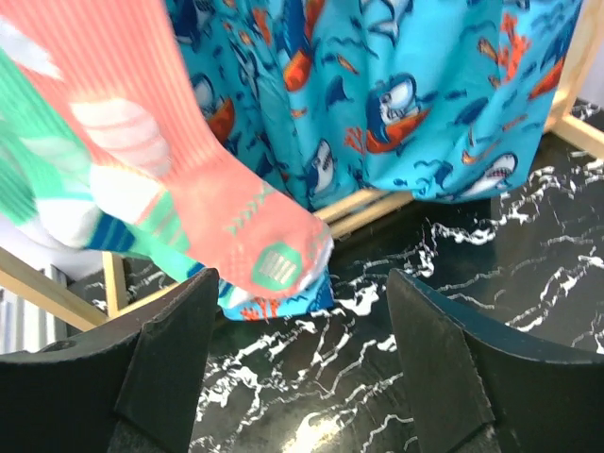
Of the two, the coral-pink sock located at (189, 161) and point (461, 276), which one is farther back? point (461, 276)
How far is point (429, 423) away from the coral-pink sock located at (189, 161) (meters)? 0.199 m
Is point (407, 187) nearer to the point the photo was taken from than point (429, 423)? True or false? false
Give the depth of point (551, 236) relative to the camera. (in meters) 0.388 m
